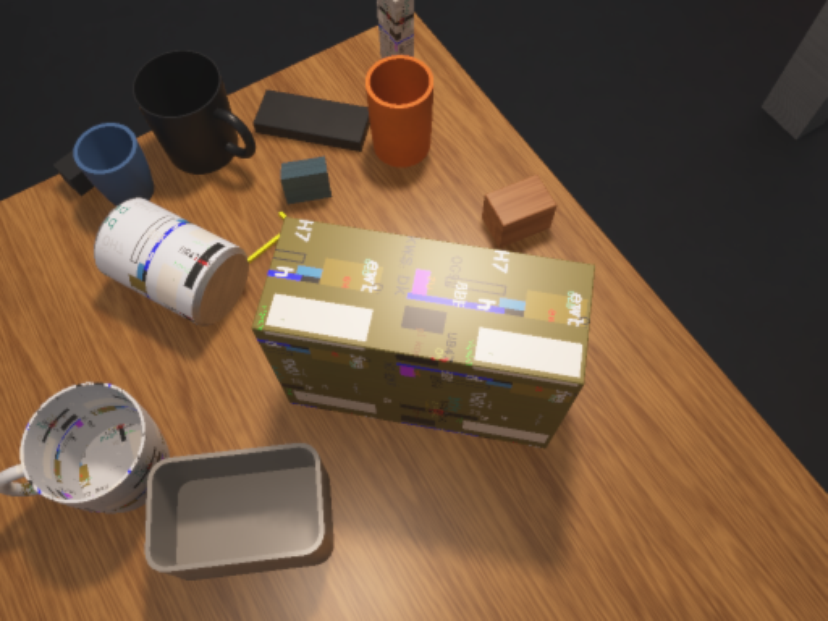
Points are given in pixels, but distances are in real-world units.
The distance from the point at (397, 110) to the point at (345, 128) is 3.7 inches.
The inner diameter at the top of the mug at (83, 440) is 3.3 inches.
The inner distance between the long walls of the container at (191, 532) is 2.8 inches.
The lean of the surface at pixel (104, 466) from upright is 90°.
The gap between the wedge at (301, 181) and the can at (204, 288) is 3.0 inches.
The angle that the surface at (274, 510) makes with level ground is 0°.
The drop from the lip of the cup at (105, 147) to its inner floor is 2.5 inches.
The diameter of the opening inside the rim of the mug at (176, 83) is 2.9 inches.
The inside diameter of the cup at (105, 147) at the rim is 1.9 inches.
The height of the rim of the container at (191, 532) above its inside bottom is 2.4 inches.
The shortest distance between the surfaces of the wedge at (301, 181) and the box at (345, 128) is 0.5 inches.
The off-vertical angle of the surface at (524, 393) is 0°.
